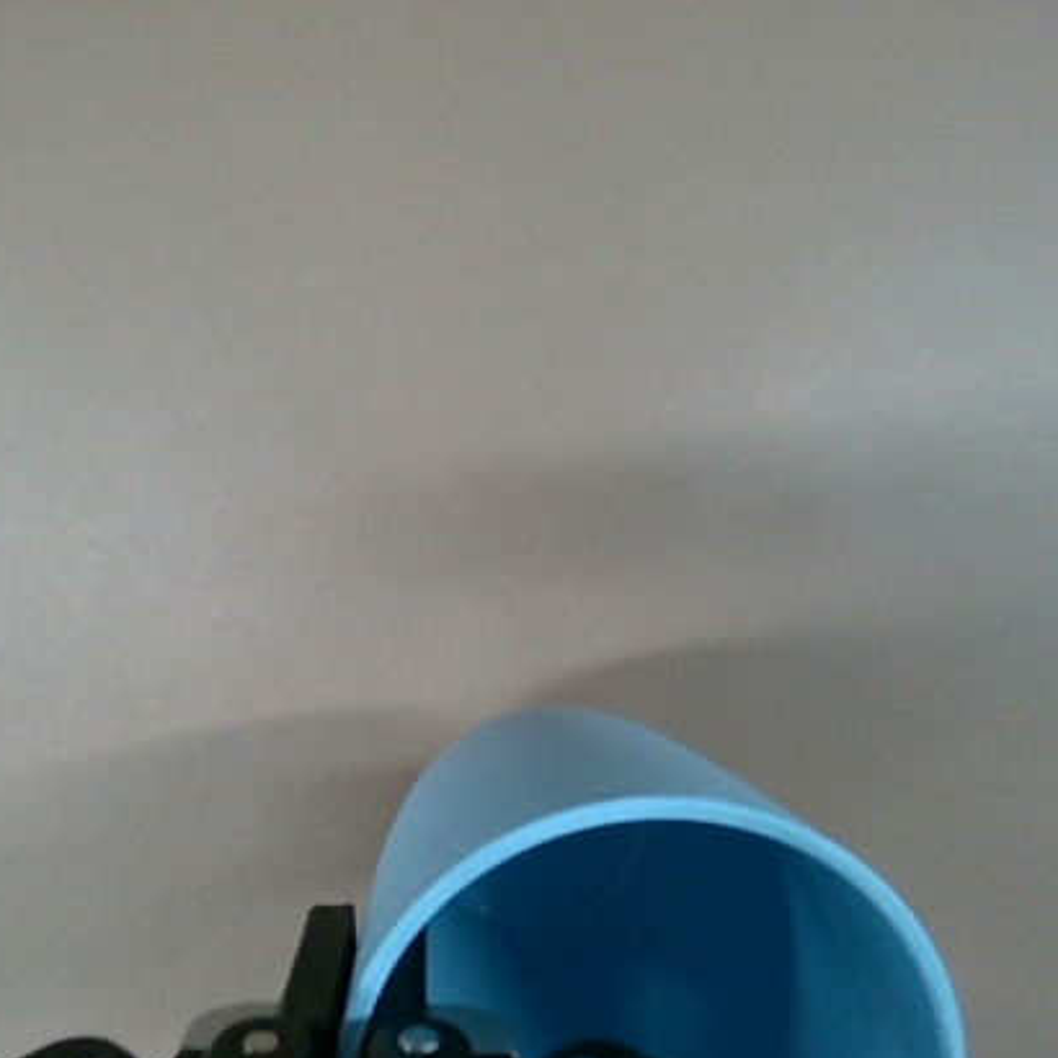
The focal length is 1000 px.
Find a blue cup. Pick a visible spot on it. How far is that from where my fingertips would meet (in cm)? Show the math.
Where the fingertips would meet: pixel (363, 1006), depth ≈ 16.4 cm
Blue cup: pixel (605, 888), depth ≈ 23.8 cm
Forward = object depth - fingertip depth = 23.8 - 16.4 = 7.4 cm
Right of the fingertips ≈ 5.3 cm
Down from the fingertips ≈ 0.0 cm
Straight-line distance = √(forward² + right² + down²) = √(7.4² + 5.3² + 0.0²) = 9.1 cm
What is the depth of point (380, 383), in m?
0.246
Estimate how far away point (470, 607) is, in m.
0.252
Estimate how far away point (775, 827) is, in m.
0.121
